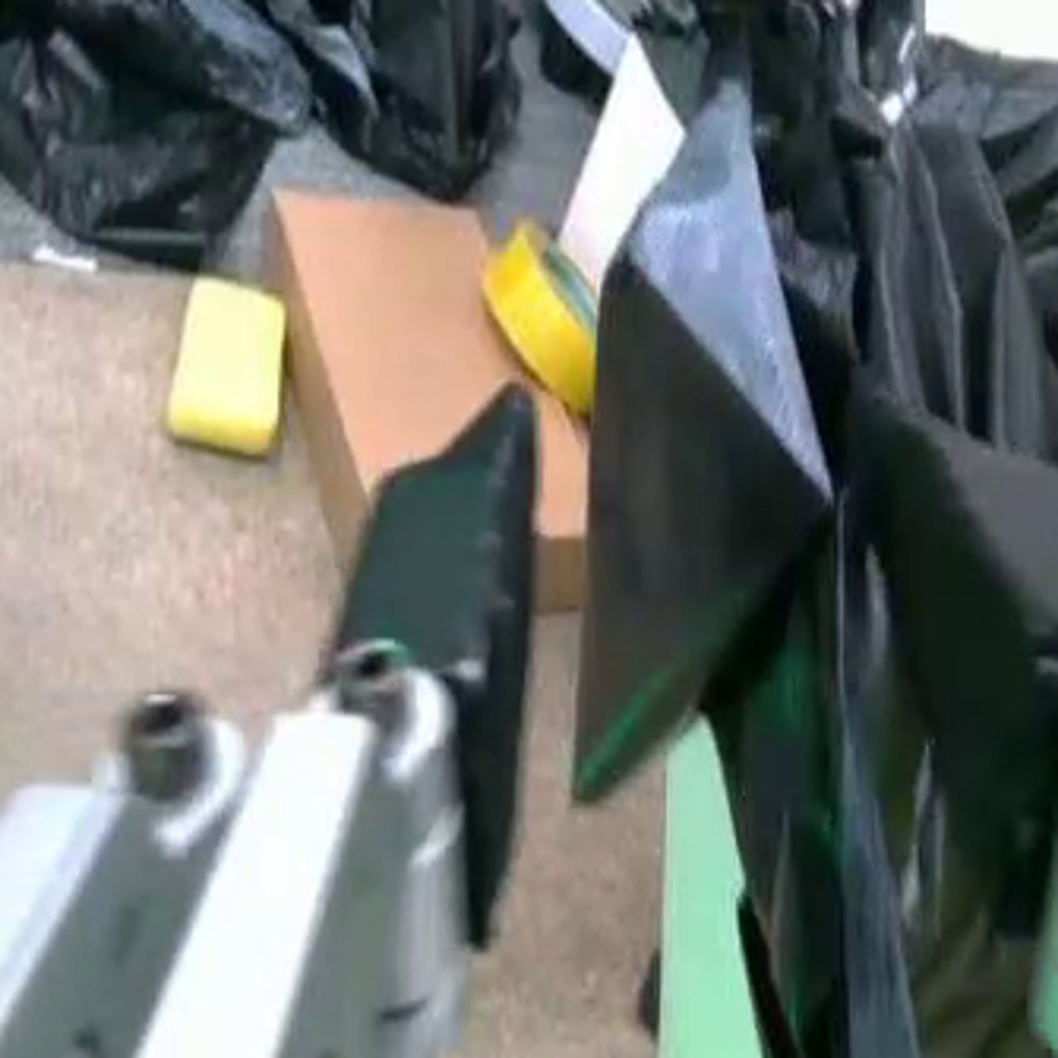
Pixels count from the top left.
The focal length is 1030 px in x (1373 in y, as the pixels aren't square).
Verify: width of the yellow sponge at (235, 330) > 10 centimetres?
No.
From the image, estimate how long the yellow sponge at (235, 330) really is. Give it in cm.
I make the yellow sponge at (235, 330) about 10.6 centimetres.
Work out how far the yellow sponge at (235, 330) is from the camera's viewpoint. Give it in cm.
I'd say 70.0 centimetres.
What's the z-distance of the yellow tape roll at (538, 298) from the camera (cm)?
That's 76.0 centimetres.
